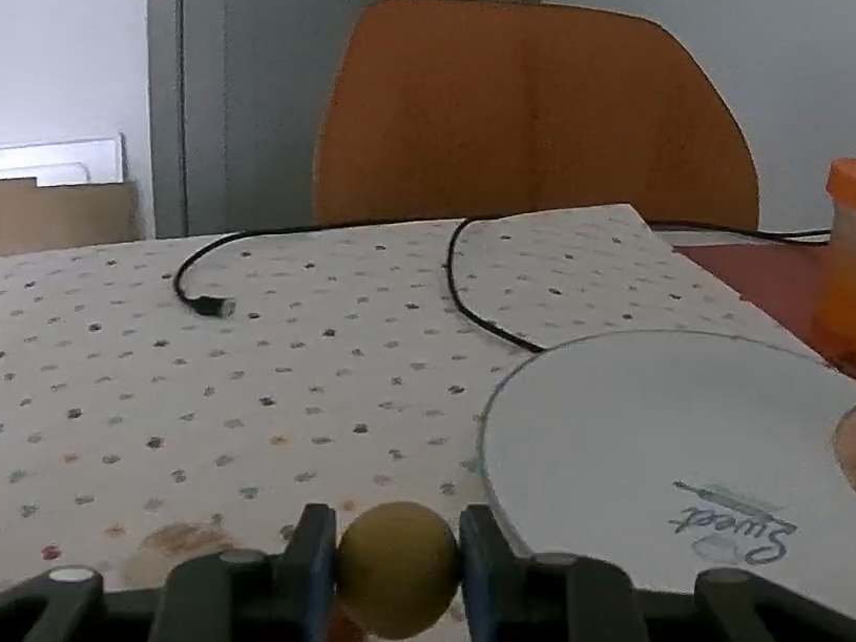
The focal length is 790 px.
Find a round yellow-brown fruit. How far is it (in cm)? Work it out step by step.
Position in the image: (396, 558)
Edges: (397, 502), (397, 639)
Apparent span = 639 - 502 = 137 px
Physical span ~ 2.6 cm
Distance from the camera = focal length * physical span / apparent span = 790 * 2.6 / 137 = 15.0 cm
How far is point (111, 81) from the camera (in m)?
1.533
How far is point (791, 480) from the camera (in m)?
0.308
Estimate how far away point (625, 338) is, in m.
0.348
